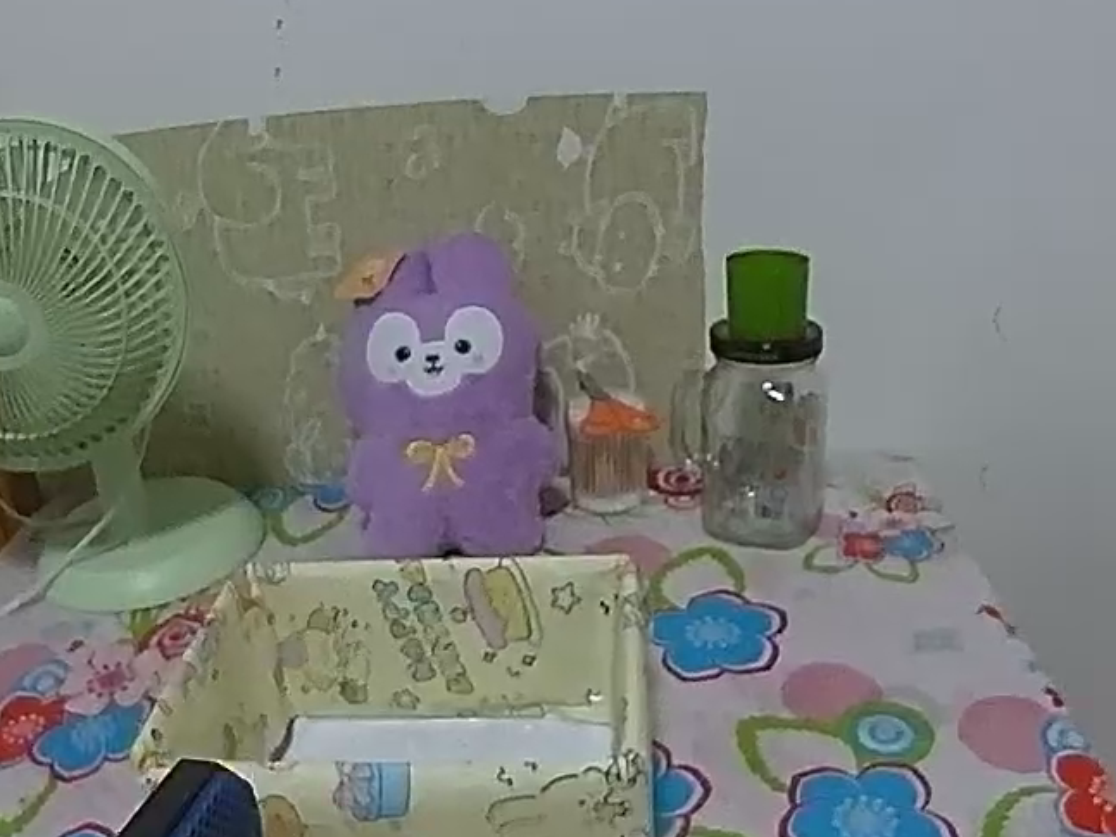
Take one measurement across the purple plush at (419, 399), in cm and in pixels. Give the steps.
Actual span ≈ 12.8 cm
Edge pixels: (346, 406), (535, 390)
Apparent span = √((535 - 346)² + (406 - 390)²) = 190 px
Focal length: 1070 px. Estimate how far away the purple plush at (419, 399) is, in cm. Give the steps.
Depth = focal length × actual span / apparent span = 1070 × 12.8 / 190 = 72.1 cm
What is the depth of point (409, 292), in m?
0.699
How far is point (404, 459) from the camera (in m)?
0.662
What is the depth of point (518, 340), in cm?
70.2
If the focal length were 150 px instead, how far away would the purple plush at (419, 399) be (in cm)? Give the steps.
Depth = focal length × actual span / apparent span = 150 × 12.8 / 190 = 10.1 cm
